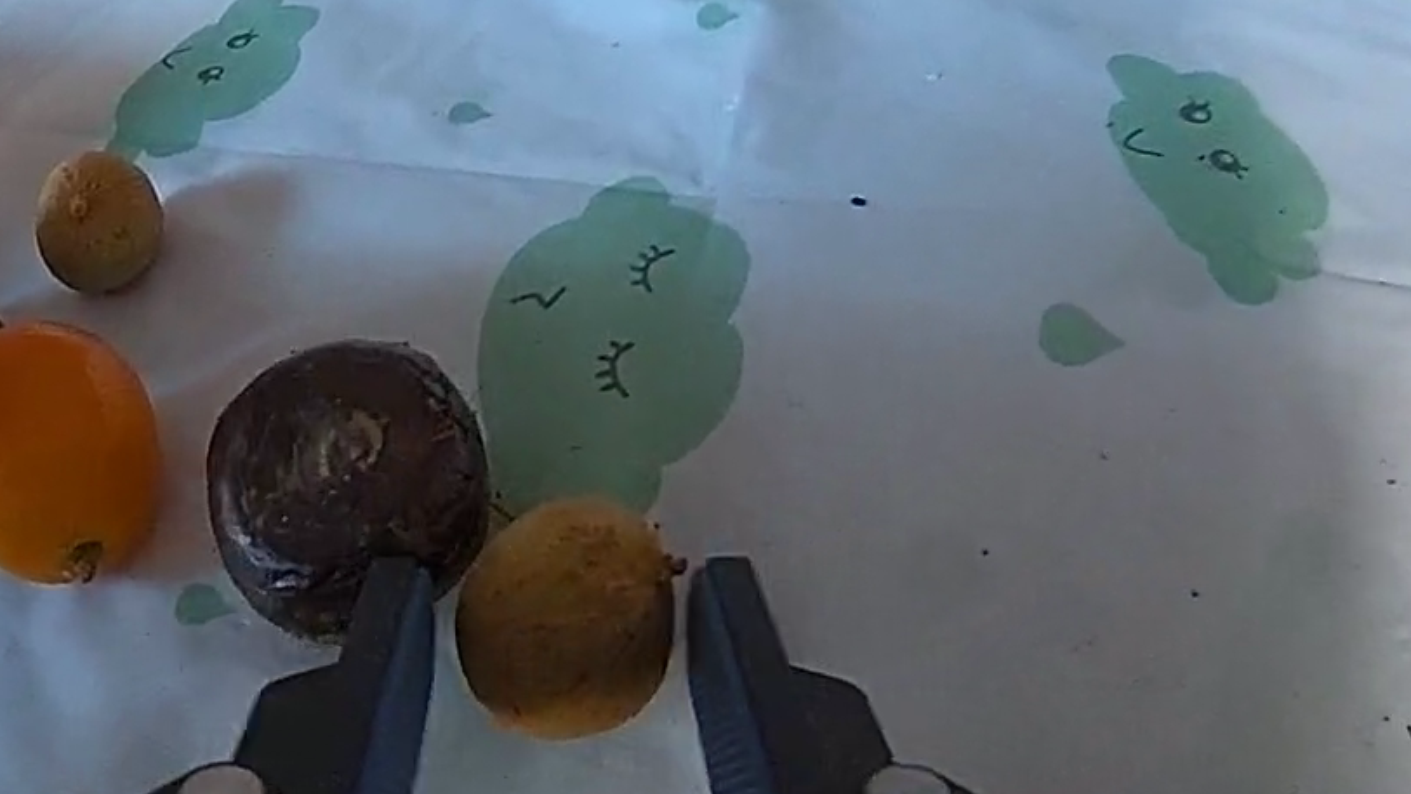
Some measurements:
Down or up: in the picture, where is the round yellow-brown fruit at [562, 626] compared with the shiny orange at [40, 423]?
down
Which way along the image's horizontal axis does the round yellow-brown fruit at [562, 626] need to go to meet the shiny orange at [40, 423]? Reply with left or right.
left
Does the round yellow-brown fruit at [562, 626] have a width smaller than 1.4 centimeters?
no
